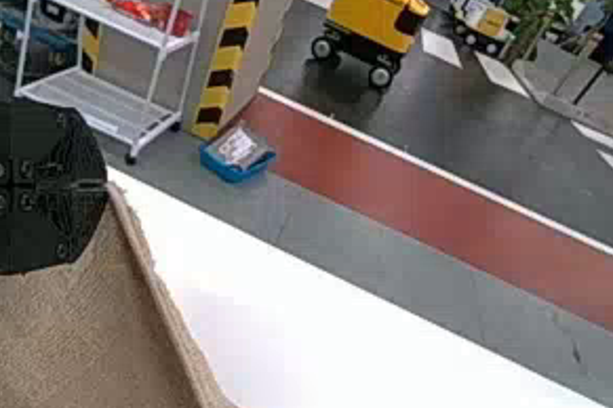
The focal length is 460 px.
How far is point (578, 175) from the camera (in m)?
3.740
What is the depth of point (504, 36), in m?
7.439
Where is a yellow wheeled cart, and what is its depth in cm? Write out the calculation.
Location: (371, 15)
Opposite edges: (327, 9), (409, 47)
Size in the image = √((409 - 327)² + (47 - 9)²) = 90 px
Physical size ≈ 72.1 cm
Depth = focal length · physical size / size in the image = 460 · 72.1 / 90 = 368.5 cm
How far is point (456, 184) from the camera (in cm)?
272.9
